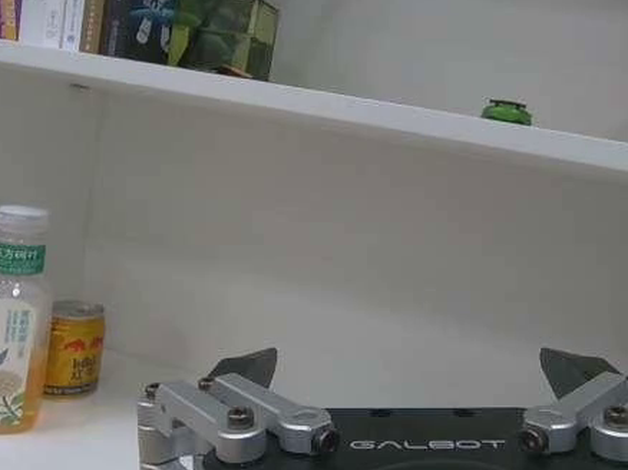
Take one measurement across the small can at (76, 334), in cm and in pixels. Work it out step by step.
Physical size: about 9.7 cm
Edges: (70, 395), (80, 301)
Size in pixels = sqrt((80 - 70)^2 + (395 - 301)^2) = 95 px
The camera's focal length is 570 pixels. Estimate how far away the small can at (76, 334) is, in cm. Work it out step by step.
Distance from the camera = focal length * physical size / size in pixels = 570 * 9.7 / 95 = 58.2 cm
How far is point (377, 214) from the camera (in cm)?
64.4
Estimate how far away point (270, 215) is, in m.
0.670
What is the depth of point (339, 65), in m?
0.638
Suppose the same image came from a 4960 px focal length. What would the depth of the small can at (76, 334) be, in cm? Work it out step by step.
Distance from the camera = focal length * physical size / size in pixels = 4960 * 9.7 / 95 = 506.4 cm
